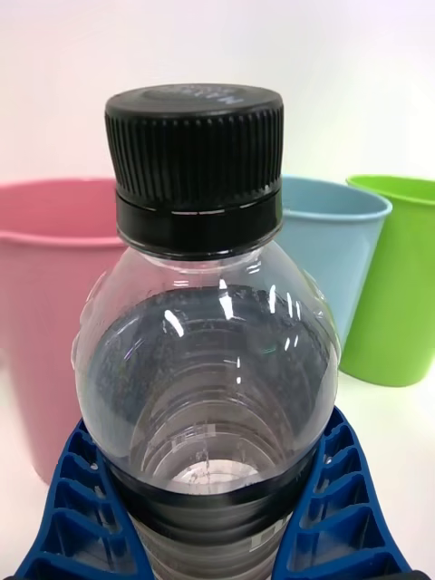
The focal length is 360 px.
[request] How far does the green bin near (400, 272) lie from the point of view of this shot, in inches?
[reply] 14.5 inches
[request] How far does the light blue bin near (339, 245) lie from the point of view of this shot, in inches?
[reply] 10.7 inches
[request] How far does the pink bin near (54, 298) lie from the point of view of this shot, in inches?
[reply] 7.7 inches
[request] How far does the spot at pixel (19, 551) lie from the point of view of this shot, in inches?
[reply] 9.8 inches
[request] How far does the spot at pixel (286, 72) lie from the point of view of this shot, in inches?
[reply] 15.0 inches
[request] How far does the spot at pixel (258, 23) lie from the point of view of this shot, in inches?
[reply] 13.7 inches
